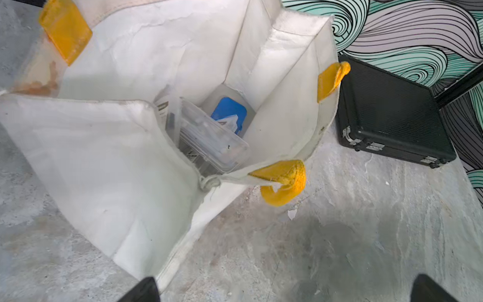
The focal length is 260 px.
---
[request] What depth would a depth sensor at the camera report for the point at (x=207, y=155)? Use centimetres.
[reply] About 31.7 centimetres.
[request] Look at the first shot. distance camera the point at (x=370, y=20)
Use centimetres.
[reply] About 51.5 centimetres.
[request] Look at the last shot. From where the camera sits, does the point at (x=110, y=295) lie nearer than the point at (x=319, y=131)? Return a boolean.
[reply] False
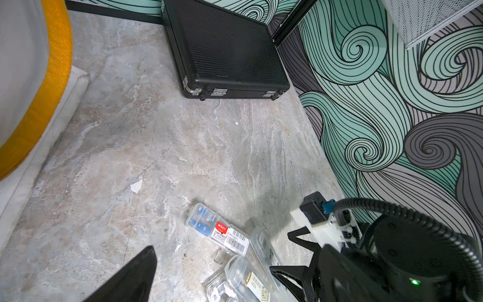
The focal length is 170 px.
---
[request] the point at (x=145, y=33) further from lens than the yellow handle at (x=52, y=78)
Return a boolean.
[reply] True
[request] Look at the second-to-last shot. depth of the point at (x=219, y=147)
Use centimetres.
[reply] About 32.3 centimetres.
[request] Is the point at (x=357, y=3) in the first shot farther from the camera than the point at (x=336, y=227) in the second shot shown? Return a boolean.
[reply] True
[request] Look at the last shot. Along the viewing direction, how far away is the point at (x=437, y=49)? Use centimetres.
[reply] About 40.2 centimetres.
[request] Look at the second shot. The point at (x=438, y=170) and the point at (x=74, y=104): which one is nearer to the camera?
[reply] The point at (x=74, y=104).
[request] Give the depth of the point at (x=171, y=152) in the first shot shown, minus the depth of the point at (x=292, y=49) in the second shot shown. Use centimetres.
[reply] -45.0 centimetres.
